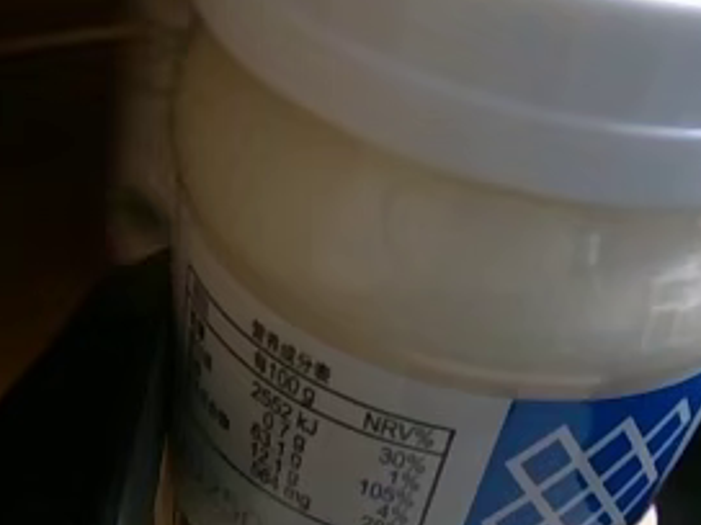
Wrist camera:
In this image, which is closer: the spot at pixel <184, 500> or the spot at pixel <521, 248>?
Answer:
the spot at pixel <521, 248>
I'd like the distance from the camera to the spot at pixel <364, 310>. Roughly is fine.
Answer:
7 centimetres
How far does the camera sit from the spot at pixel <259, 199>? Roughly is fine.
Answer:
7 centimetres
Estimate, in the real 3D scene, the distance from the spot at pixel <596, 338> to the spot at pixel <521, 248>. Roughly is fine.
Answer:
1 centimetre
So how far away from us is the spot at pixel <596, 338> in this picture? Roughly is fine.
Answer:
7 centimetres
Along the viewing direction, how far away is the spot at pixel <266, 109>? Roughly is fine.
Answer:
6 centimetres
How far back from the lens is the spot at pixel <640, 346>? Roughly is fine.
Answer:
7 centimetres
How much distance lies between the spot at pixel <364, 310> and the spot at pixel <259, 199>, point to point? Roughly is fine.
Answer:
1 centimetre
